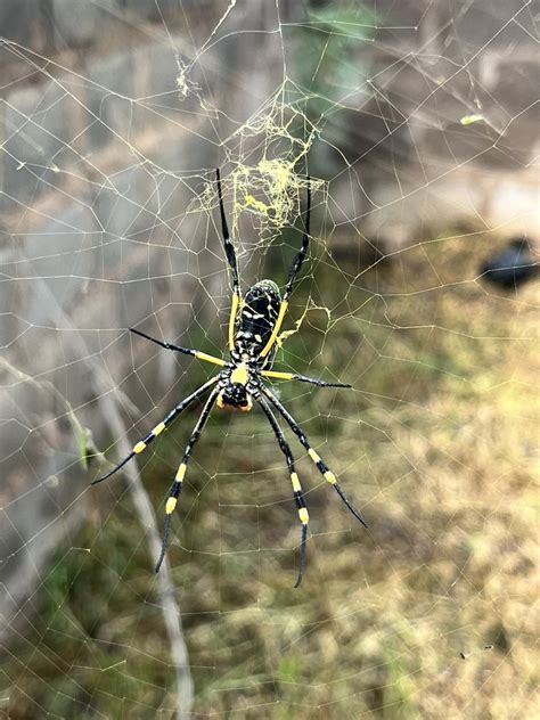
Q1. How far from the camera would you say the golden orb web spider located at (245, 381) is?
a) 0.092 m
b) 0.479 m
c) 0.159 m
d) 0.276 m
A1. d

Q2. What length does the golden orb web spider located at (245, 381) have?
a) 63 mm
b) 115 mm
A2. b

